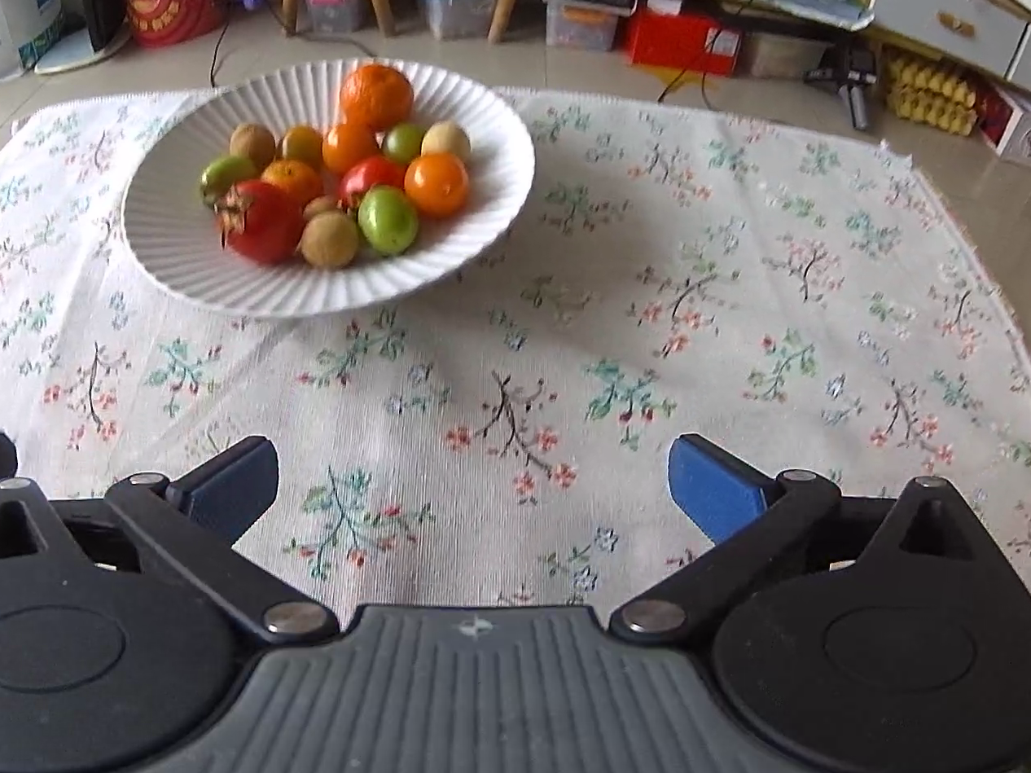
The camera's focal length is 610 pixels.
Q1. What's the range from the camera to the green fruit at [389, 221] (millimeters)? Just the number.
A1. 254

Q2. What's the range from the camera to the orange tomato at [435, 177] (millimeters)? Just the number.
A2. 265

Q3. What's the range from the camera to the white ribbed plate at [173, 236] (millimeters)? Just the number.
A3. 259

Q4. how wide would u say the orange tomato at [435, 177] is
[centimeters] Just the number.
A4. 2.9

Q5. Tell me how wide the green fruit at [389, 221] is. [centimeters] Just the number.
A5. 2.4

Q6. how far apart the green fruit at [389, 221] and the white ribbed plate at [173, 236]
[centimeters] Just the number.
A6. 10.6

